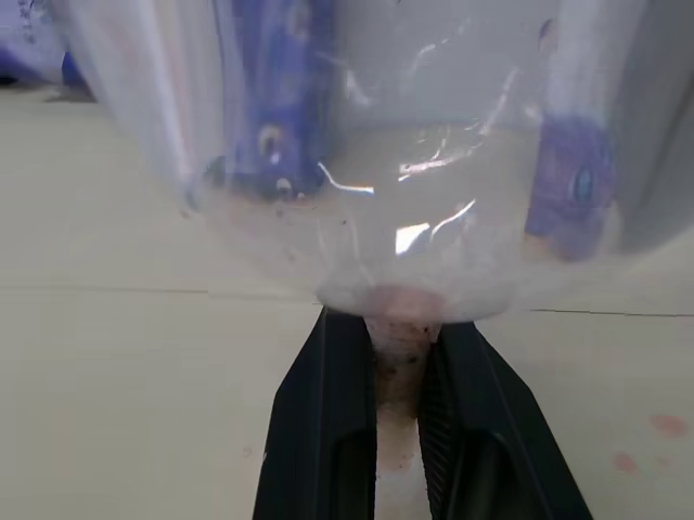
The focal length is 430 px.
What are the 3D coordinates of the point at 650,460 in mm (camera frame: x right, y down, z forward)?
(95, 62, 130)

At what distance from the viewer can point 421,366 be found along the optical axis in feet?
0.243

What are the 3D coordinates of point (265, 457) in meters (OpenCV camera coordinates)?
(-0.010, 0.027, 0.058)

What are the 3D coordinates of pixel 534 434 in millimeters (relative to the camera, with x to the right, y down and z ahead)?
(28, 25, 61)

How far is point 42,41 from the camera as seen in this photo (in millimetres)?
374

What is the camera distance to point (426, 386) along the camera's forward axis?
2.91 inches

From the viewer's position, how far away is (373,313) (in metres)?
0.070

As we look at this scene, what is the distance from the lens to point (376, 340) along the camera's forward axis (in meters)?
0.072

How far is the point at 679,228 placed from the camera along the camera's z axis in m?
0.197

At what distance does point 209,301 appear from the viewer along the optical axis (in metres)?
0.194

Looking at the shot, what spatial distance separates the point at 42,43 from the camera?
374 millimetres

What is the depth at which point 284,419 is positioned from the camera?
0.061m
